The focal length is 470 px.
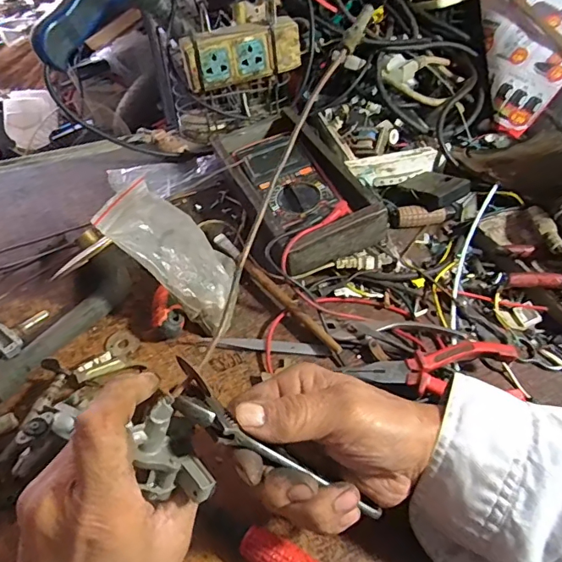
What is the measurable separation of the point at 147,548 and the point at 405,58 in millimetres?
600

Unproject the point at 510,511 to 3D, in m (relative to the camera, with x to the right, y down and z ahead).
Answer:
(0.128, 0.129, 0.264)

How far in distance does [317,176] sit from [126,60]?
1.577 m

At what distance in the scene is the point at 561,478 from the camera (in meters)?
0.264

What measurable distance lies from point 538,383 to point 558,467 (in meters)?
0.151

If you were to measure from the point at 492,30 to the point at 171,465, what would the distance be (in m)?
0.637

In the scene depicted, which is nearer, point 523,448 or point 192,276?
point 523,448

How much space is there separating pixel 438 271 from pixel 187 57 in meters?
0.356

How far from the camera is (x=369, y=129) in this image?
1.852 ft

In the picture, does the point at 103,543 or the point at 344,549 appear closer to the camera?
the point at 103,543

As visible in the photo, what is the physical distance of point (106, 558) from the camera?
0.684ft

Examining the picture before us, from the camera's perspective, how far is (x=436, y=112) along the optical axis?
0.578m

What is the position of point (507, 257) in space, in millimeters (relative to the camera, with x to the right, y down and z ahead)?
(224, -23, 467)

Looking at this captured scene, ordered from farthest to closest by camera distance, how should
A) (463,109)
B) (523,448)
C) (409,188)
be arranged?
(463,109)
(409,188)
(523,448)

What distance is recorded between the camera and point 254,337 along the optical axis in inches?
16.66

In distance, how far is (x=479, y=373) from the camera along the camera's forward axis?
412 millimetres

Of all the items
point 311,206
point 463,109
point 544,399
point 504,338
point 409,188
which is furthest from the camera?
point 463,109

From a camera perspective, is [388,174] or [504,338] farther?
[388,174]

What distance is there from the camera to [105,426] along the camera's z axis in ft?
0.692

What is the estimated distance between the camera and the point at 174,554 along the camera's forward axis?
248 millimetres

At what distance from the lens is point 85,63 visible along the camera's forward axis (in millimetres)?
1800

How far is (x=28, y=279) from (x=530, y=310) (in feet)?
1.576

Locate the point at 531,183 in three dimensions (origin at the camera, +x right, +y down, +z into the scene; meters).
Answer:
(0.285, -0.111, 0.536)
